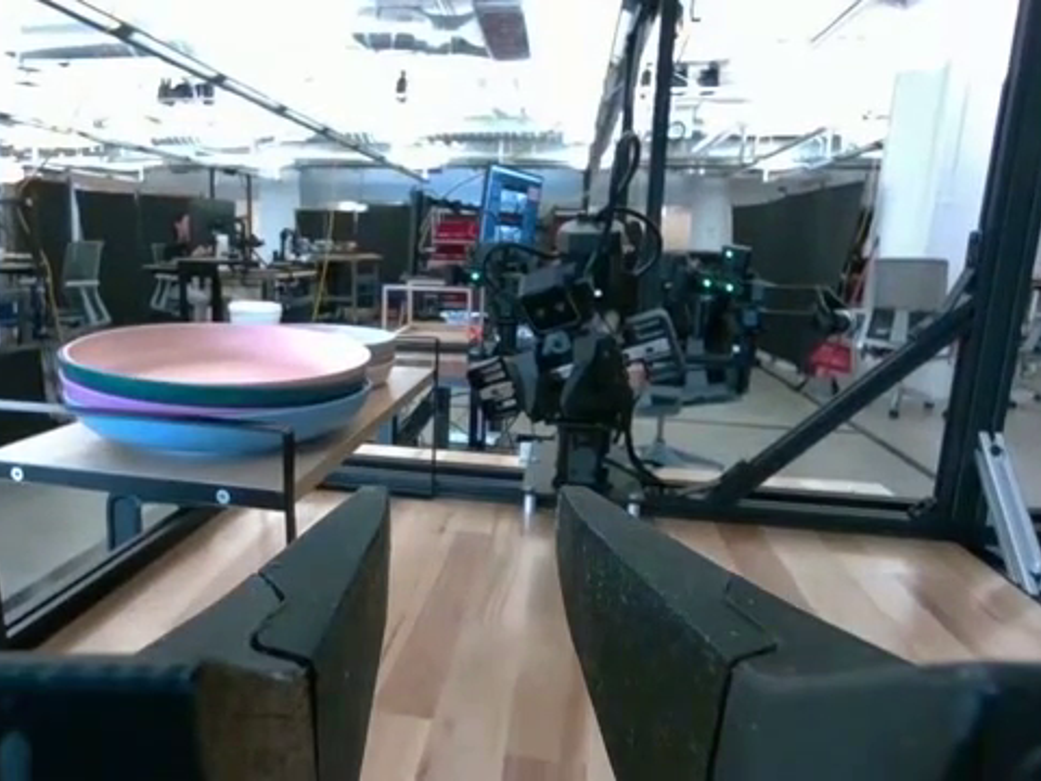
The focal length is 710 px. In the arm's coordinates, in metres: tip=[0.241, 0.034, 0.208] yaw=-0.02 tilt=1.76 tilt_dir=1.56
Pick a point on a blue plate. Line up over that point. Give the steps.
Blue plate: at (189, 434)
Spot straight below the gripper: below the picture
Gap right in the picture ≈ -0.137 m
Gap up in the picture ≈ 0.269 m
Picture right, in the arm's axes = (cos(yaw), sin(yaw)) = (cos(-0.02), sin(-0.02)) = (1.000, -0.020)
Picture up, in the arm's axes = (-sin(yaw), cos(yaw)) = (0.020, 1.000)
Move = gap right × picture right + gap up × picture up = -0.137 × (1.000, -0.020) + 0.269 × (0.020, 1.000) = (-0.132, 0.272) m
Target = tip + move = (0.241, 0.034) + (-0.132, 0.272) = (0.109, 0.306) m
Distance to move = √((-0.132)² + 0.272²) = 0.302 m
Already lined up (within 0.02 m)? 0.302 ≥ 0.02, so no
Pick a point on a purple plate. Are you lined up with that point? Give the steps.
Purple plate: at (122, 400)
Spot straight below the gripper: below the picture
Gap right in the picture ≈ -0.172 m
Gap up in the picture ≈ 0.268 m
Picture right, in the arm's axes = (cos(yaw), sin(yaw)) = (cos(-0.02), sin(-0.02)) = (1.000, -0.020)
Picture up, in the arm's axes = (-sin(yaw), cos(yaw)) = (0.020, 1.000)
Move = gap right × picture right + gap up × picture up = -0.172 × (1.000, -0.020) + 0.268 × (0.020, 1.000) = (-0.167, 0.271) m
Target = tip + move = (0.241, 0.034) + (-0.167, 0.271) = (0.074, 0.305) m
Distance to move = √((-0.167)² + 0.271²) = 0.318 m
Lined up (within 0.02 m)? 0.318 ≥ 0.02, so no
